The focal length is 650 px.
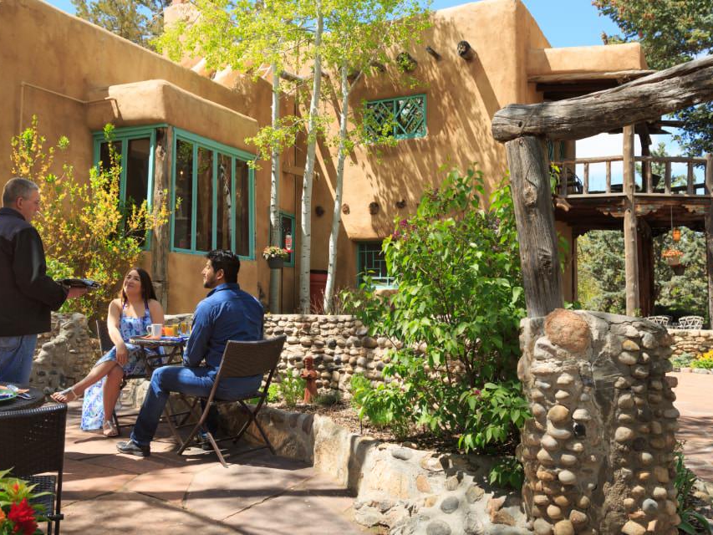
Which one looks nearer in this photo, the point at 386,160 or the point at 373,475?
the point at 373,475

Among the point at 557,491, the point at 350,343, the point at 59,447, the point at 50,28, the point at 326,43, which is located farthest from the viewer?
the point at 326,43

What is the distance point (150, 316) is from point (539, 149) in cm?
351

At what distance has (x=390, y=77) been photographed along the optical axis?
13.6 metres

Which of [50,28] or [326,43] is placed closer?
[50,28]

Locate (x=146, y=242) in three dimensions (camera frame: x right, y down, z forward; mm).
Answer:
(-2995, -352, 9160)

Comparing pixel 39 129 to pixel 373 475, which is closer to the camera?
pixel 373 475

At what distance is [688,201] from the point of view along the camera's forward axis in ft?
46.9

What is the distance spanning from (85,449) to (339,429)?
74.4 inches

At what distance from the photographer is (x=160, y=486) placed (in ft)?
12.8

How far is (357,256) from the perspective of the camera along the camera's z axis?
554 inches

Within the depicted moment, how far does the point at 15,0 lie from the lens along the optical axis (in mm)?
8698

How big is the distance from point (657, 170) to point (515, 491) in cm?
2543

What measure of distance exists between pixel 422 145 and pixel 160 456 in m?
10.1

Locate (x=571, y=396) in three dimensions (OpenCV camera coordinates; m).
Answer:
(1.10, 0.67, 3.39)

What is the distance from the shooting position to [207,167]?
33.4 feet

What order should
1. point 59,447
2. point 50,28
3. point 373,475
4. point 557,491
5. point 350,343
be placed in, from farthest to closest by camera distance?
1. point 50,28
2. point 350,343
3. point 373,475
4. point 557,491
5. point 59,447

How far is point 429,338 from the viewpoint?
4.18m

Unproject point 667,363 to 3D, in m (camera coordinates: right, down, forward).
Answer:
(1.65, 0.51, 3.51)

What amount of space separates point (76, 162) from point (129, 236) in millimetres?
1506

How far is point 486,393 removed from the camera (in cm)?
390

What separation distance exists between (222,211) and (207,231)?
55cm

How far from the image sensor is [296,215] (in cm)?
1414
